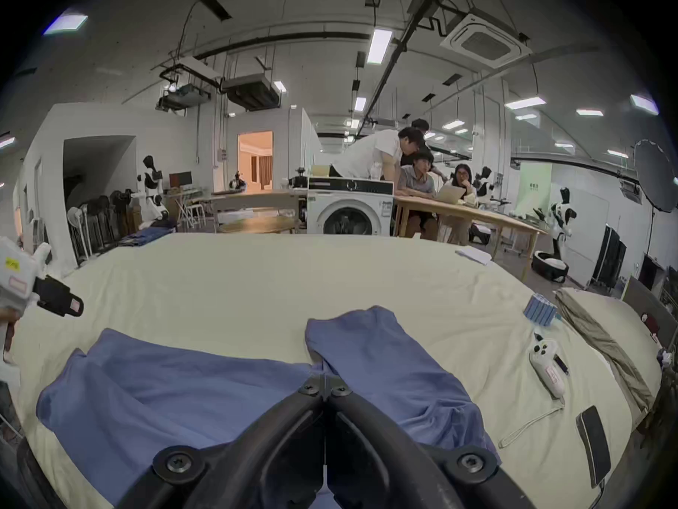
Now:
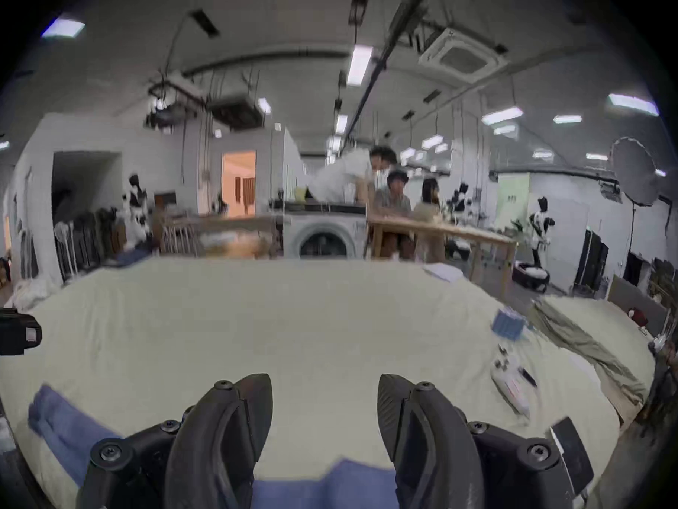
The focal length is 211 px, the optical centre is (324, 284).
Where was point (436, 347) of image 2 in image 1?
[477, 329]
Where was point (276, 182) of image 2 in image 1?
[293, 161]
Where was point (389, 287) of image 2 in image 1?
[424, 267]
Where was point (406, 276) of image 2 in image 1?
[440, 256]
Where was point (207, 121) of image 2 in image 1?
[221, 102]
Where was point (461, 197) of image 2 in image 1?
[482, 181]
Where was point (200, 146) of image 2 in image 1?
[215, 126]
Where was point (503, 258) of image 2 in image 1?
[523, 245]
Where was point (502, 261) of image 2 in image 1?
[522, 248]
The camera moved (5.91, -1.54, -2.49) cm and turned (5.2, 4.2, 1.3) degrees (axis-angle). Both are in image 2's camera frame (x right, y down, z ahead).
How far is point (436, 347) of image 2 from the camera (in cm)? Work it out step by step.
Match in image 1: (477, 329)
Lens distortion: too large to triangulate
Estimated depth ≈ 40.6 cm
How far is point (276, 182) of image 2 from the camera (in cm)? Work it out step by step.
Match in image 1: (293, 161)
Lens distortion: too large to triangulate
Estimated depth ≈ 570.3 cm
